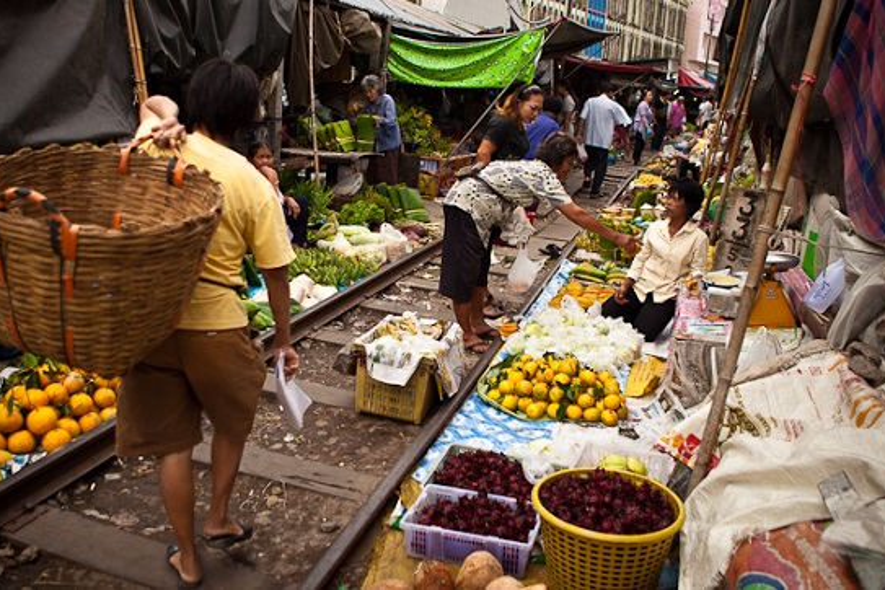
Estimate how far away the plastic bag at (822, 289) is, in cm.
476.2
